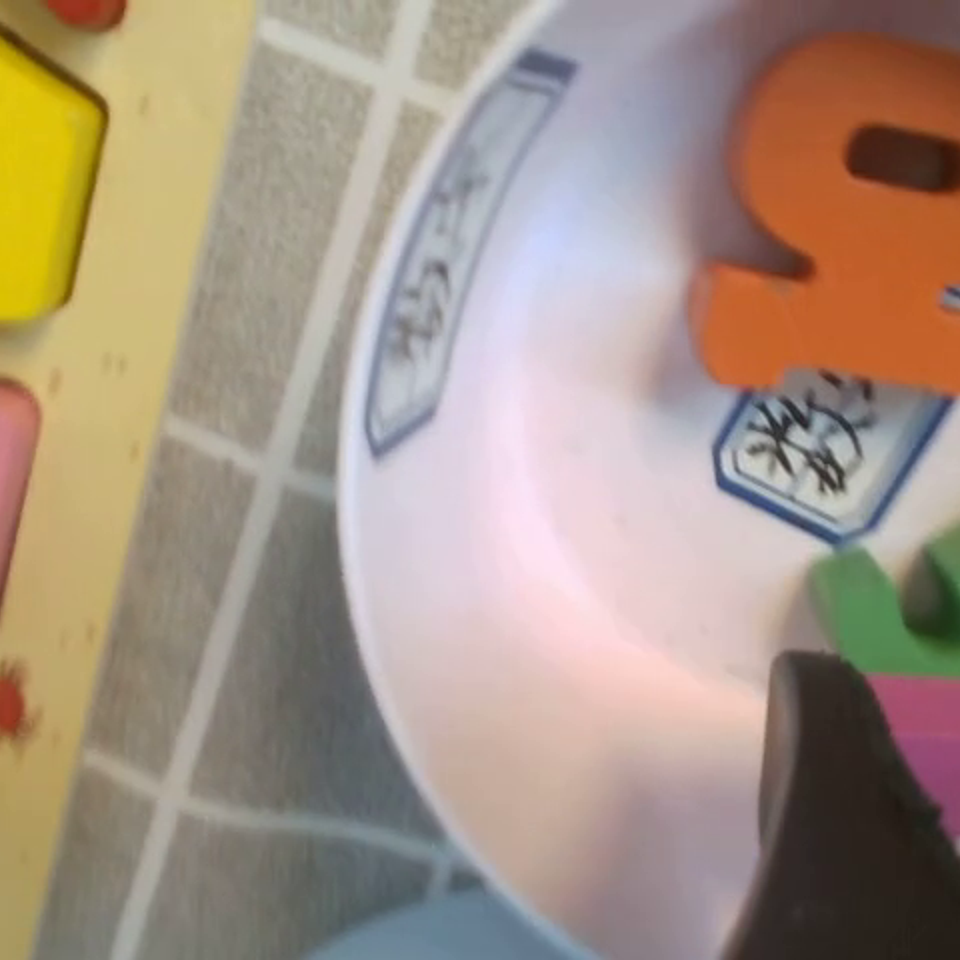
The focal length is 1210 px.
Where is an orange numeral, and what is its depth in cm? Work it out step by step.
Pixel: (883, 203)
Endpoints: (848, 375), (930, 47)
Apparent size = sqrt((930 - 848)**2 + (375 - 47)**2) = 338 px
Physical size ~ 3.5 cm
Depth = focal length * physical size / apparent size = 1210 * 3.5 / 338 = 12.5 cm
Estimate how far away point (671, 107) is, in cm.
13.1
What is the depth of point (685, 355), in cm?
14.3
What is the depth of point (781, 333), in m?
0.133
